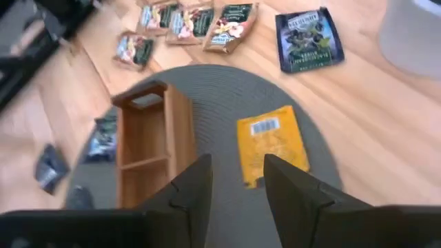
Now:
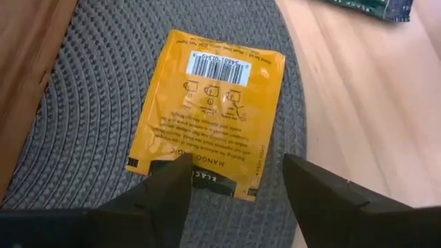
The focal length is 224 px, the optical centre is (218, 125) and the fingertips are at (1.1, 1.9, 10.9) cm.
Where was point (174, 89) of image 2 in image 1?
[250, 144]
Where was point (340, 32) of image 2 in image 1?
[316, 81]
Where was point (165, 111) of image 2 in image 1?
[250, 155]
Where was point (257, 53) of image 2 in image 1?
[278, 111]
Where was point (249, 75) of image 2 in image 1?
[278, 122]
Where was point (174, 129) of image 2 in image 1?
[258, 161]
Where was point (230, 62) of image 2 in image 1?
[268, 120]
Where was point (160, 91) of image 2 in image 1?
[245, 148]
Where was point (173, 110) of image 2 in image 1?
[254, 153]
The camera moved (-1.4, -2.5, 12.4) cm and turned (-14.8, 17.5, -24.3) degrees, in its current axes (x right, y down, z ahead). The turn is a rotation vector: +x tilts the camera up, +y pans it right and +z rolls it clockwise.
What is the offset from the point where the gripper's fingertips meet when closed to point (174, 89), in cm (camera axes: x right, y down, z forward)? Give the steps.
In image 1: (250, 144)
Lens distortion: small
With the camera's turn undone = (250, 144) rotated by (14.8, -17.5, 24.3) degrees = (184, 84)
Disparity in x = 184 - 174 = 10 px
Pixels from centre = 184 - 218 = -34 px
Depth = (focal length * move right - pixels from centre * move ahead) / disparity = (224 * (-1.4) - (-34) * 12.4) / 10 = (-313.6 - (-421.6)) / 10 = 108 / 10 = 10.8 cm
Right of the camera = (x - centre x) * depth / focal length = (174 - 218) * 10.8 / 224 = -2.1 cm
Down from the camera = (y - centre y) * depth / focal length = (89 - 125) * 10.8 / 224 = -1.7 cm
From the fingertips = (right, down, depth) - fingertips = (-2.1, -1.7, 10.8) - (1.1, 1.9, 10.9) = (-3.2, -3.6, -0.1) cm
Would the fingertips close on that exact spot? no
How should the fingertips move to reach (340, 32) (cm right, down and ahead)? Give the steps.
In image 1: (316, 81)
Lens distortion: small
With the camera's turn undone = (316, 81) rotated by (14.8, -17.5, 24.3) degrees = (268, 56)
Disparity in x = 268 - 340 = -72 px
Pixels from centre = 268 - 218 = 50 px
Depth = (focal length * move right - pixels from centre * move ahead) / disparity = (224 * (-1.4) - 50 * 12.4) / (-72) = (-313.6 - 620) / (-72) = -933.6 / (-72) = 13.0 cm
Right of the camera = (x - centre x) * depth / focal length = (340 - 218) * 13.0 / 224 = 7.1 cm
Down from the camera = (y - centre y) * depth / focal length = (32 - 125) * 13.0 / 224 = -5.4 cm
From the fingertips = (right, down, depth) - fingertips = (7.1, -5.4, 13.0) - (1.1, 1.9, 10.9) = (6.0, -7.3, 2.1) cm
Would the fingertips close on that exact spot? no
